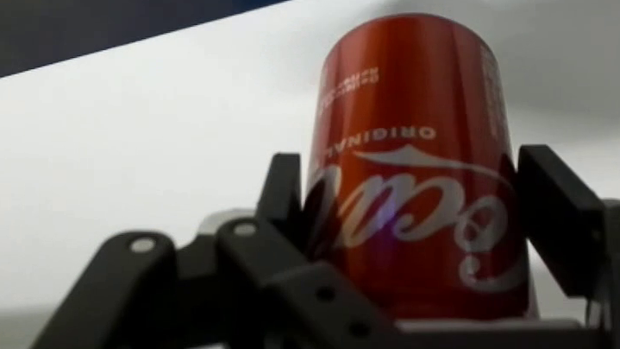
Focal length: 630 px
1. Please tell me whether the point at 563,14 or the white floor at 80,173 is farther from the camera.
The white floor at 80,173
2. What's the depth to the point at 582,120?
25.8 cm
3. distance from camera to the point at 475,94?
16.4 cm
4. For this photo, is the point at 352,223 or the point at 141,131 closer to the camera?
The point at 352,223
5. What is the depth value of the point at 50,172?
32.1 cm
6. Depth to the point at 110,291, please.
10.5 cm
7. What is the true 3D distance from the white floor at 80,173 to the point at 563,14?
23.6 cm
